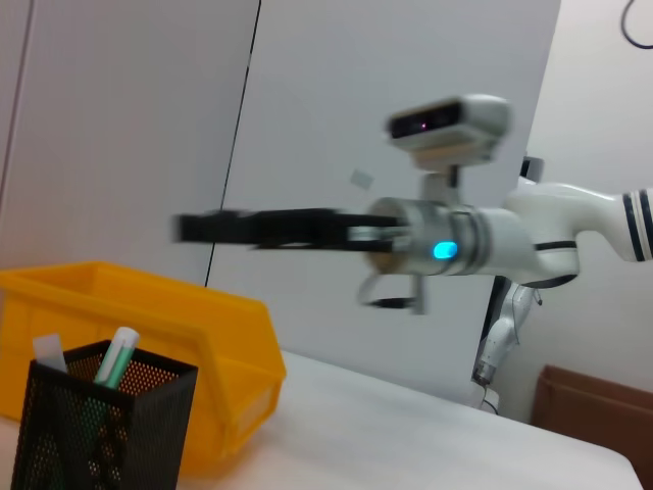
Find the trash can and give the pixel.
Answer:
[219, 337]

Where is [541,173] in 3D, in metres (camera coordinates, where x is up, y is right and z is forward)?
(0.310, 0.919, 2.596)

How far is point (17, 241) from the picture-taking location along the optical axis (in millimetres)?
569

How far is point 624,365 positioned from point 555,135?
103.9cm

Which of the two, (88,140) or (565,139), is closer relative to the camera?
(88,140)

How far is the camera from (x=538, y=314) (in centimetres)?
280.8

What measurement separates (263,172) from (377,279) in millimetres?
228

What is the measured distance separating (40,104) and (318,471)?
0.405 metres

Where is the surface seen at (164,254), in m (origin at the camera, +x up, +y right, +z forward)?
(-0.009, -0.202, 0.810)

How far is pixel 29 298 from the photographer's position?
0.490m

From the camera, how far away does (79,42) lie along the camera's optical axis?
0.587 m

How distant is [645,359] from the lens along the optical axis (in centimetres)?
268.9

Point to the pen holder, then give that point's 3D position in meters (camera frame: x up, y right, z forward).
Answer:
[97,429], at (-0.099, -0.121, 0.343)

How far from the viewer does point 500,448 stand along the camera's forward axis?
0.682 m

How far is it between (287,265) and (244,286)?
0.074 metres

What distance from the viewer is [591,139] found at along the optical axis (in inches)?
103.98

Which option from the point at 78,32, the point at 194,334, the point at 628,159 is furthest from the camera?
the point at 628,159

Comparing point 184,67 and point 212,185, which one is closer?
point 184,67

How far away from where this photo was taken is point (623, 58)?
2599 millimetres
